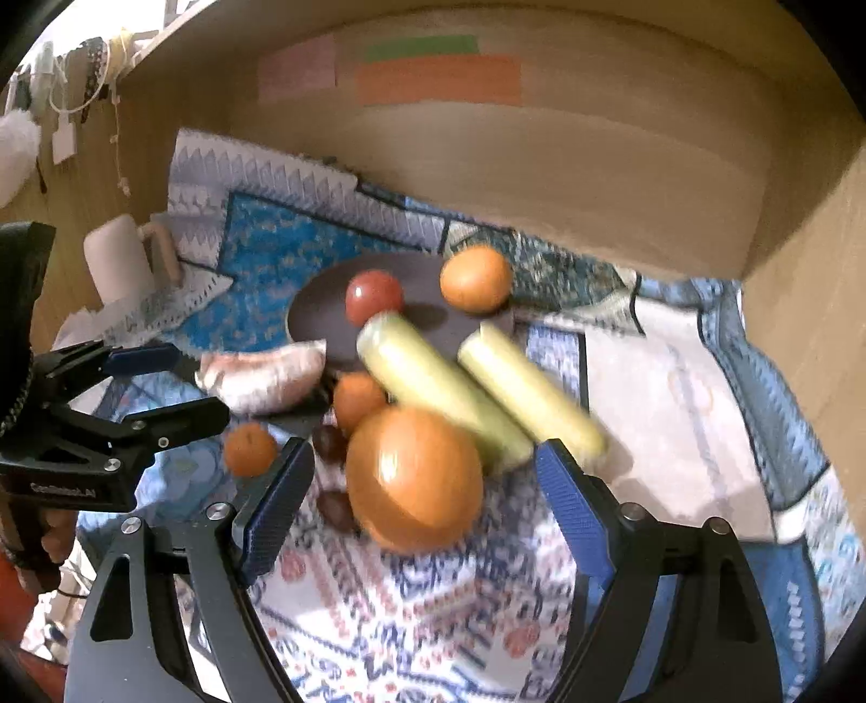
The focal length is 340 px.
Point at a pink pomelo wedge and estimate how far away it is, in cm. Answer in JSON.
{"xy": [266, 375], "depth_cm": 19.3}
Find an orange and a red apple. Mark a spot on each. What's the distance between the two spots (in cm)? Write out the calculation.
Orange: at (475, 278), depth ≈ 26.1 cm
Red apple: at (374, 298), depth ≈ 25.1 cm
Offset across the image ≈ 8.1 cm
Depth offset = 26.1 − 25.1 = 1.0 cm
Straight-line distance = √(offset across the image² + depth offset²) = √(8.1² + 1.0²) = 8.2 cm
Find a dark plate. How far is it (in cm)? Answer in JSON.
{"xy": [314, 313], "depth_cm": 28.5}
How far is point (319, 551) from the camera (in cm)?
13.5
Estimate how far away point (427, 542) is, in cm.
11.3
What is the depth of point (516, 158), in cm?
31.8
